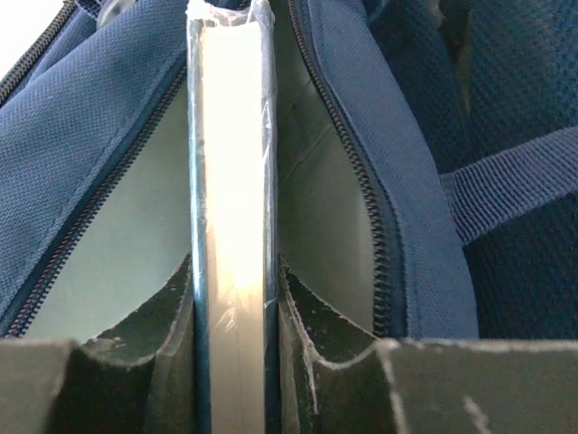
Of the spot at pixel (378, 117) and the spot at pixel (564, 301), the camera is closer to the spot at pixel (378, 117).
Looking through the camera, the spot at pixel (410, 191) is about 133 millimetres away.
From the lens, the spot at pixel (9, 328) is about 113 millimetres away.
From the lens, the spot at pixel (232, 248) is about 101 millimetres away.
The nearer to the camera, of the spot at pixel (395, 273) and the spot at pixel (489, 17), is the spot at pixel (395, 273).
